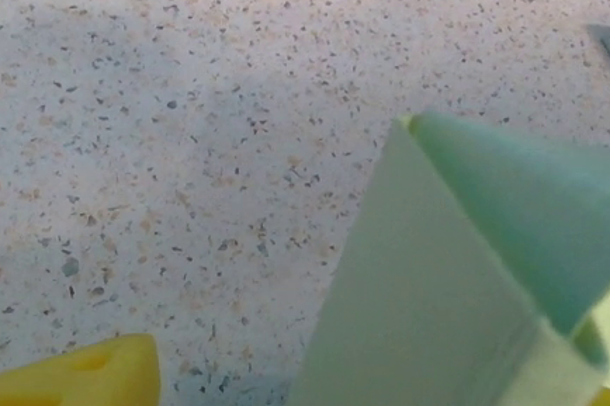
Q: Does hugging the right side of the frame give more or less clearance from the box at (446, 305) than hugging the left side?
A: less
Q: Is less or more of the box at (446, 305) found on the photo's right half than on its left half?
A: more
